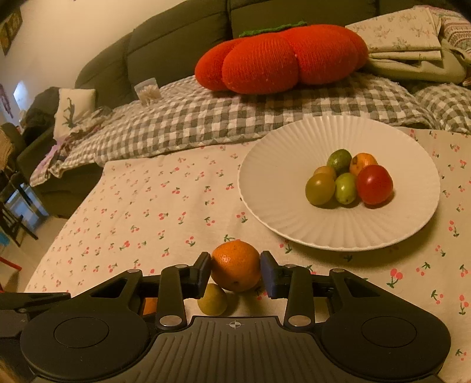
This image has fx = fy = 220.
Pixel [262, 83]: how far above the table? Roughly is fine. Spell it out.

Eight centimetres

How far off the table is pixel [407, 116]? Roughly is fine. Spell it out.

Three centimetres

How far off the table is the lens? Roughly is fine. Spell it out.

Seventeen centimetres

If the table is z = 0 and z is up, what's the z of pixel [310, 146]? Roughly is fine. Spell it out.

Two centimetres

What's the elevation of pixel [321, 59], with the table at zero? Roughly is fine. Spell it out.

Eleven centimetres

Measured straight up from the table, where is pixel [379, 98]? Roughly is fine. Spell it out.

Four centimetres

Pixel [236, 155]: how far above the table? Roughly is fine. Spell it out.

Zero centimetres

